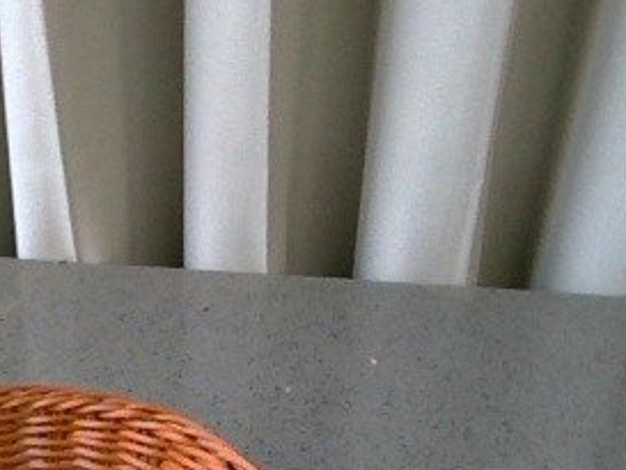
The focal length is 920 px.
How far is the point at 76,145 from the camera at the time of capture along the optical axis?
0.634 metres

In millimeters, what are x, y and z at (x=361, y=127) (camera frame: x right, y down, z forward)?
(32, -76, 688)

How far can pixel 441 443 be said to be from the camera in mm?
519

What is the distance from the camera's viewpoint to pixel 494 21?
0.608 meters

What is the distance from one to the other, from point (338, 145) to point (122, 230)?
17.1 centimetres

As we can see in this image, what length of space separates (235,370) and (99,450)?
178mm

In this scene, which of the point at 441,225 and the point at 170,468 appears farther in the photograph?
the point at 441,225

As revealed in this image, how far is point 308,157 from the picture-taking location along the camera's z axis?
0.675m

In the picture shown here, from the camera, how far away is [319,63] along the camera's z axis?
25.50 inches

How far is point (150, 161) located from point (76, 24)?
12.0cm

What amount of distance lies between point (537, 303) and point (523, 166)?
0.323 feet

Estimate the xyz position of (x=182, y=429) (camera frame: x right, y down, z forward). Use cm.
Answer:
(-5.6, 8.4, 38.5)

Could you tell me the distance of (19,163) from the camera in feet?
2.116

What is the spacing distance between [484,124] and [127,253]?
27.4 centimetres

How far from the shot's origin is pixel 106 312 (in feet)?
2.046

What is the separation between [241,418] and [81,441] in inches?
5.51

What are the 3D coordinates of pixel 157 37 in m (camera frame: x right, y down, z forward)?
(-0.109, -0.136, 0.644)

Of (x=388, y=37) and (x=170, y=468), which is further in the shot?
(x=388, y=37)

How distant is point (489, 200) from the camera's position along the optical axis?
680 mm

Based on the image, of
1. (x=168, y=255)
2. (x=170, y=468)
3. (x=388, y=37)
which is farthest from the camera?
(x=168, y=255)

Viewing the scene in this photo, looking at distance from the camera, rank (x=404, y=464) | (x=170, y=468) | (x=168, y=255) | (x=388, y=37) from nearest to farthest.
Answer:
(x=170, y=468)
(x=404, y=464)
(x=388, y=37)
(x=168, y=255)

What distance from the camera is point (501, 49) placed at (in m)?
0.618

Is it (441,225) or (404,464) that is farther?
(441,225)
